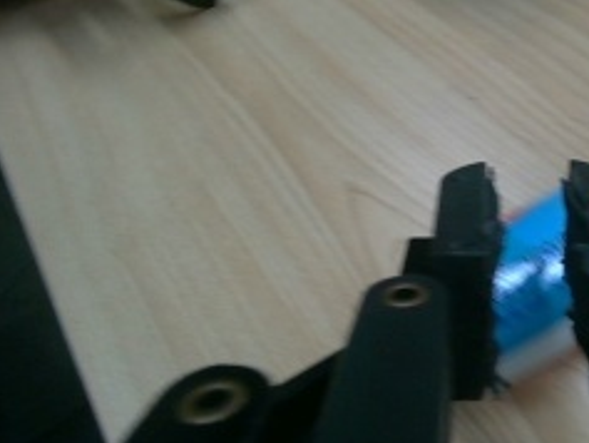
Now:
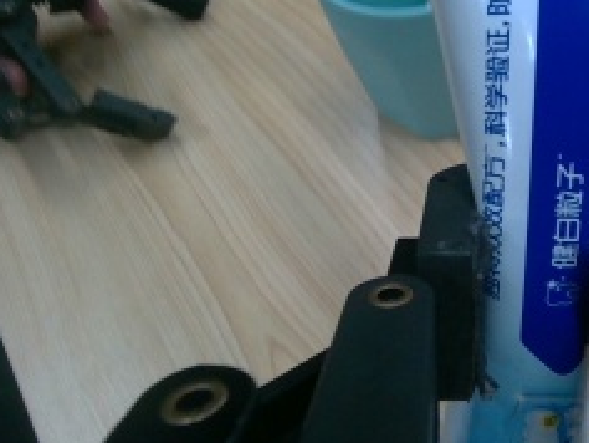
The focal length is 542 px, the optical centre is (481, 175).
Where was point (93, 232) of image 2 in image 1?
[130, 99]
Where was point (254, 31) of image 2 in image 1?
out of view
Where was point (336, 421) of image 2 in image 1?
on the gripper
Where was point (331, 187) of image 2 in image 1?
[410, 30]
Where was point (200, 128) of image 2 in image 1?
out of view
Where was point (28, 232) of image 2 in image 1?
[56, 106]
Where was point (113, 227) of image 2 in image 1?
[153, 93]
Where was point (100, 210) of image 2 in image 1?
[139, 78]
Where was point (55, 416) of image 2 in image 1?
[81, 287]
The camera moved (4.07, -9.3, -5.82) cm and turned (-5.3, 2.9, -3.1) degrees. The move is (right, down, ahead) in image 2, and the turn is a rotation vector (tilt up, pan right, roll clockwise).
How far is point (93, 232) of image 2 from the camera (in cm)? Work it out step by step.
Same point in image 1: (130, 99)
Lens distortion: small
Without the rotation = (130, 99) rotated by (5.3, -2.9, 3.1) degrees = (89, 23)
Disparity in y = 23 - 232 = -209 px
Pixels from centre = 23 - 175 = -152 px
Depth = (focal length * move down - pixels from centre * move ahead) / disparity = (542 * (-9.3) - (-152) * (-5.82)) / (-209) = (-5040.6 - 884.64) / (-209) = -5925.24 / (-209) = 28.4 cm
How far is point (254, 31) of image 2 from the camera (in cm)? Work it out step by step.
Same point in image 1: out of view, so can't triangulate
Depth by eye ≈ 34.3 cm
